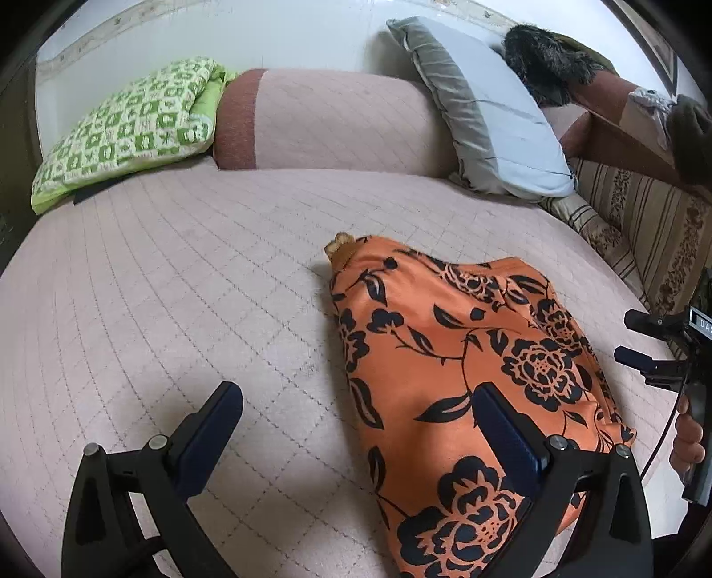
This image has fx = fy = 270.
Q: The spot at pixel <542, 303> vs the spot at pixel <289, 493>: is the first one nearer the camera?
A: Nope
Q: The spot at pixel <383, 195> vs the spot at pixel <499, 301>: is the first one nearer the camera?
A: Nope
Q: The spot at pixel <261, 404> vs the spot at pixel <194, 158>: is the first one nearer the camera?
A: Yep
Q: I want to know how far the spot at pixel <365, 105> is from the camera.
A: 46 cm
